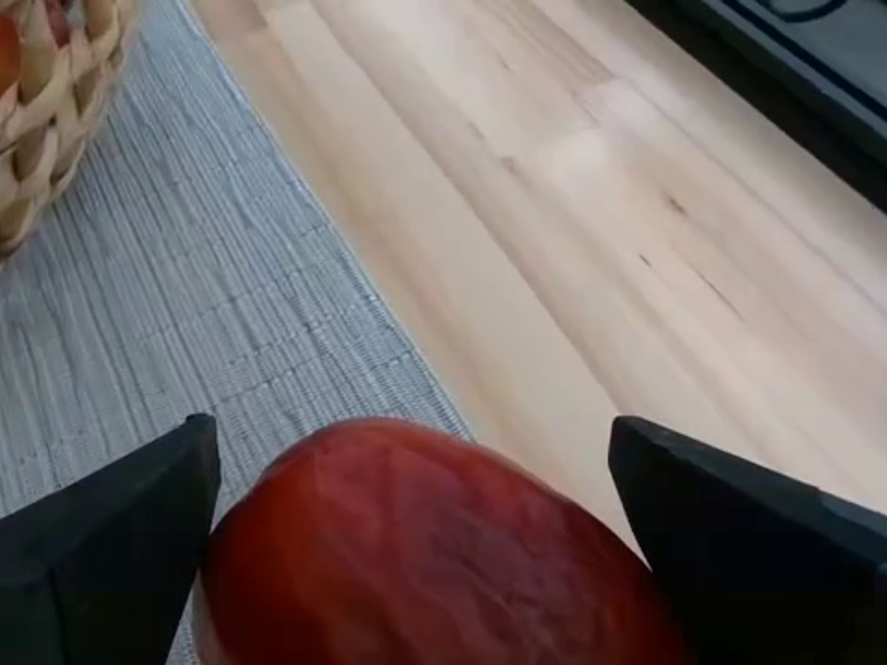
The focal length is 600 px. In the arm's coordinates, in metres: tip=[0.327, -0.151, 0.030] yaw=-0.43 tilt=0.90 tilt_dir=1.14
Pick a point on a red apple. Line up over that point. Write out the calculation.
Red apple: at (425, 553)
Where the gripper would land: (424, 436)
Error right in the image ≈ -0.003 m
Error up in the image ≈ -0.025 m
Image right, in the arm's axes = (cos(yaw), sin(yaw)) = (cos(-0.43), sin(-0.43)) = (0.909, -0.417)
Image up, in the arm's axes = (-sin(yaw), cos(yaw)) = (0.417, 0.909)
Move = error right × image right + error up × image up = -0.003 × (0.909, -0.417) + (-0.025) × (0.417, 0.909) = (-0.013, -0.021) m
Goal = tip + move = (0.327, -0.151) + (-0.013, -0.021) = (0.314, -0.172) m
Distance to move = √((-0.013)² + (-0.021)²) = 0.025 m
Lined up already (within 0.02 m)? 0.025 ≥ 0.02, so no
